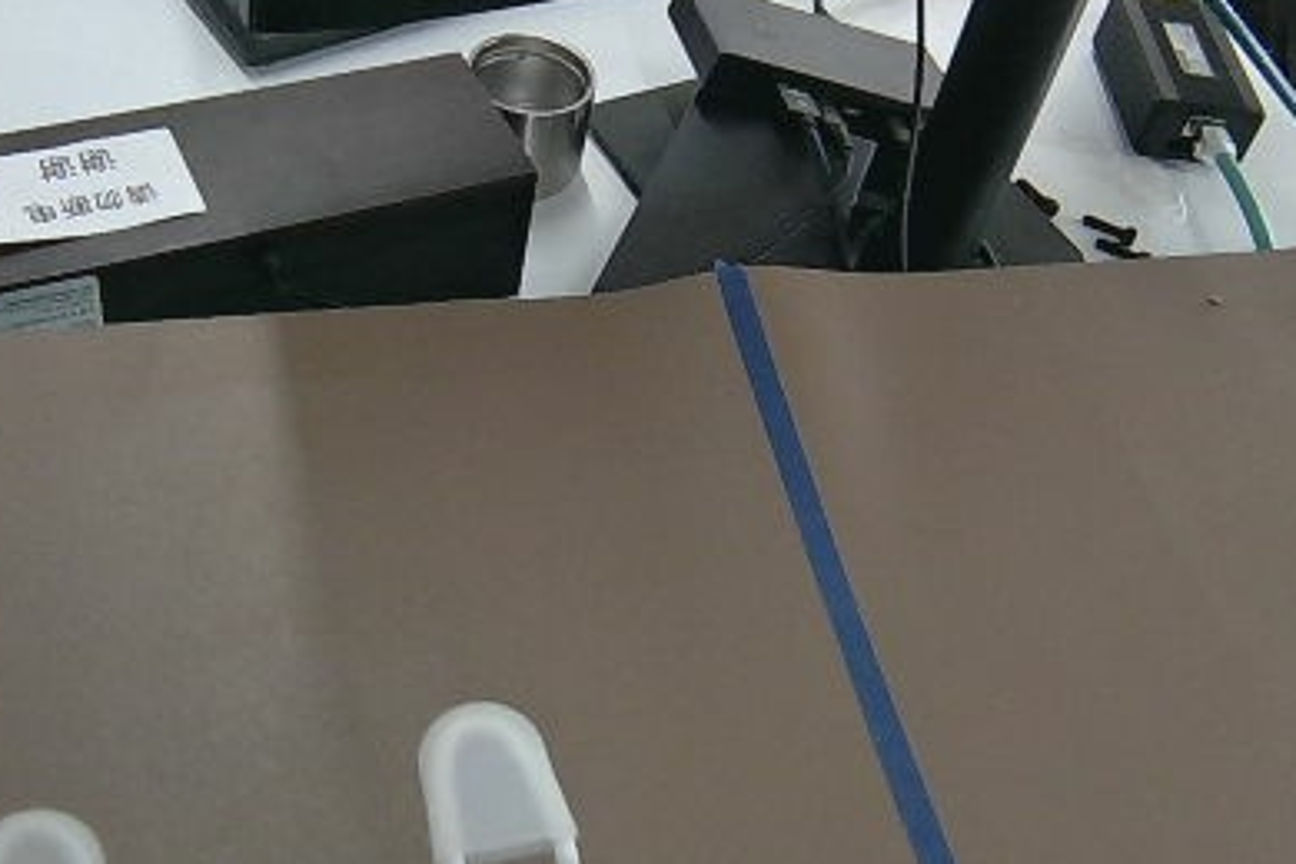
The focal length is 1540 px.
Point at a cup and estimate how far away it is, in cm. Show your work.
Position in the image: (540, 81)
Opposite edges: (513, 35), (580, 165)
Span in pixels = sqrt((580 - 513)**2 + (165 - 35)**2) = 146 px
Real span ~ 6.4 cm
Distance from the camera = focal length * real span / span in pixels = 1540 * 6.4 / 146 = 67.5 cm
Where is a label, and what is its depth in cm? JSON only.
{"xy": [117, 181], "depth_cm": 57.0}
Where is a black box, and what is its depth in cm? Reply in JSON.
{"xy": [377, 184], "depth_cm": 58.7}
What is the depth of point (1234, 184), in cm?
70.1
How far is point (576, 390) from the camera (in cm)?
48.3
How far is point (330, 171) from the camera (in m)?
0.589
